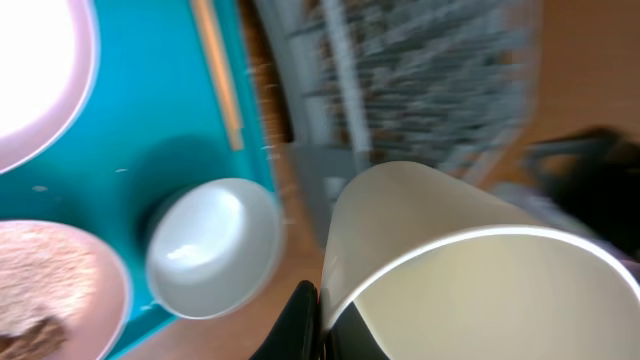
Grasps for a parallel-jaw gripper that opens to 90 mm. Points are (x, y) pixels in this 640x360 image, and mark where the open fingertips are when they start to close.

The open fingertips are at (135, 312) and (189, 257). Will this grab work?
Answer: Yes

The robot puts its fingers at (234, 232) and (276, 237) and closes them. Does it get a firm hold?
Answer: Yes

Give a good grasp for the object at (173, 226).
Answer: [[155, 311], [189, 264]]

